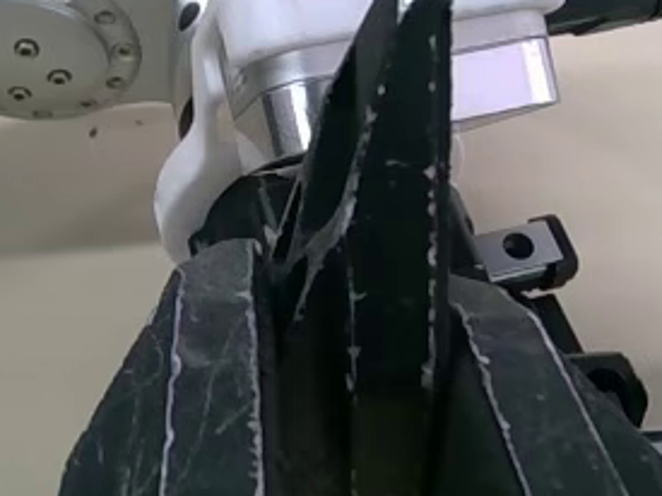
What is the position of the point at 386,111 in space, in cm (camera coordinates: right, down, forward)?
(0.4, -1.0, 6.7)

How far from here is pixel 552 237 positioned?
0.473ft

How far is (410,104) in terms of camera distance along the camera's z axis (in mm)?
67

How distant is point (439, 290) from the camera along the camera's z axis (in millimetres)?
71

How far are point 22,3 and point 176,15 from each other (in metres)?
0.033

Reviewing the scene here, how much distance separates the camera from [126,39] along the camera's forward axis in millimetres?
210

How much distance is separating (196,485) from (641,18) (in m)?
0.117

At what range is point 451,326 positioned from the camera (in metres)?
0.078

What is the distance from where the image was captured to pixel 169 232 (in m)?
0.177

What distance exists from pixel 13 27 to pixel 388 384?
0.160 metres

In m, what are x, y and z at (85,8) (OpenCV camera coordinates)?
(-0.054, -0.053, 0.203)

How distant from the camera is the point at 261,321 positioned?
0.074m

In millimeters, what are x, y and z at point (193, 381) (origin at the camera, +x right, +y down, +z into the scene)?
(-10, 9, 67)

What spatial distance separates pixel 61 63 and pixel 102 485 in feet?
0.544

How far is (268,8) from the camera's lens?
0.130m

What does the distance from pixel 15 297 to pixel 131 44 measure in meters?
0.070

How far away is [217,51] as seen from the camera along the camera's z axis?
140 millimetres
